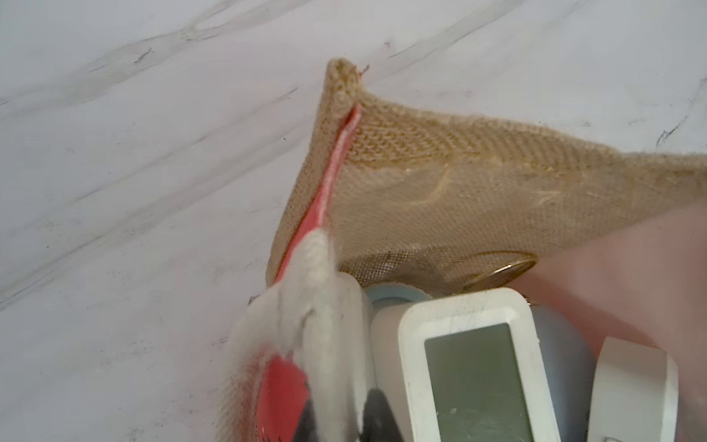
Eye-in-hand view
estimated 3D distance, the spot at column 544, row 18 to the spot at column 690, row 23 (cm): 25.8
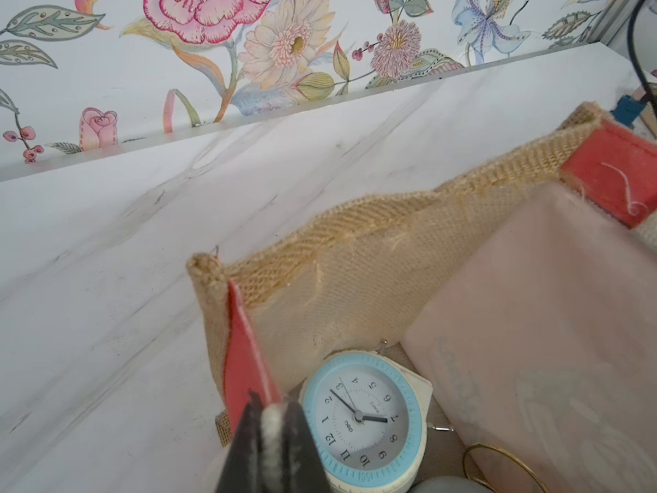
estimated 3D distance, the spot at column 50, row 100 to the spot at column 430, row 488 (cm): 48.6
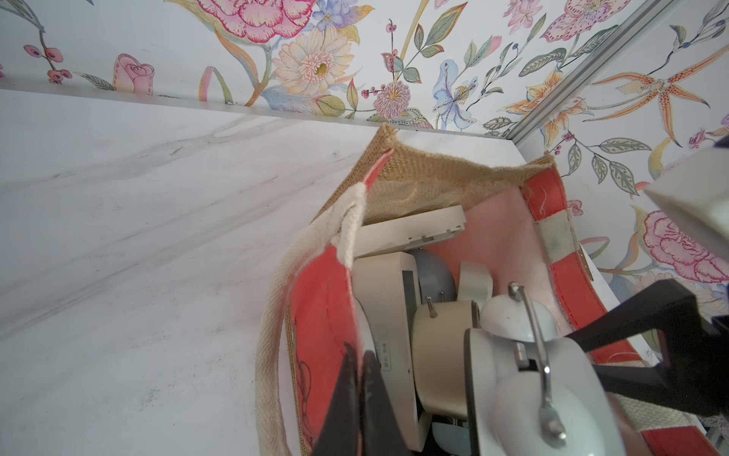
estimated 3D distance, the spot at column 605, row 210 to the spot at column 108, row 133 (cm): 97.7
